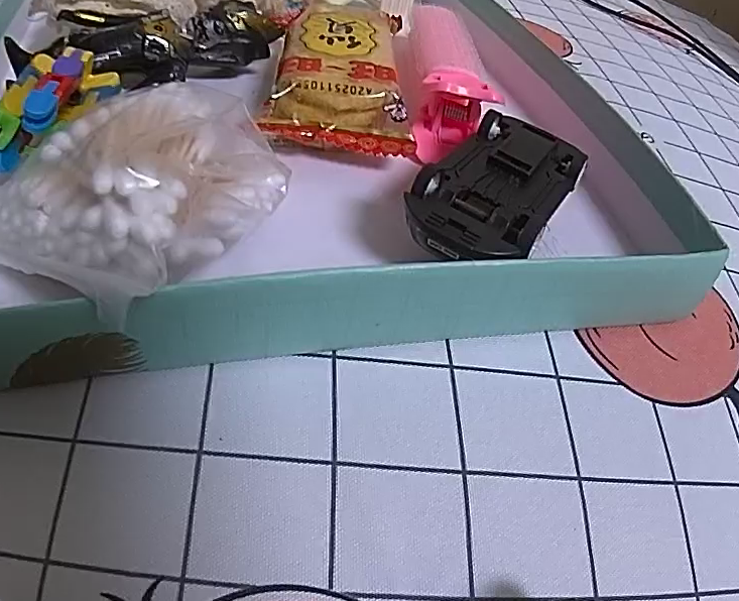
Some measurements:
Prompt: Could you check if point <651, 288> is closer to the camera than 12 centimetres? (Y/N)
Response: N

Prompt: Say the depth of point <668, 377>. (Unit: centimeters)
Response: Around 16.5 centimetres

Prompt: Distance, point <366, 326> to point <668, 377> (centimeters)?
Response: Around 9.1 centimetres

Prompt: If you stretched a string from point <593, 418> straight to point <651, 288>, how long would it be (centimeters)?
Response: Around 4.0 centimetres

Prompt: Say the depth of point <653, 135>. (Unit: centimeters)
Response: Around 27.3 centimetres

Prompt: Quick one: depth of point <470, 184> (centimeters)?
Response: Around 16.6 centimetres

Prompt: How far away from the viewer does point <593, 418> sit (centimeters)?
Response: Around 15.0 centimetres

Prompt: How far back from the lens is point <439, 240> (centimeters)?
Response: Around 15.3 centimetres

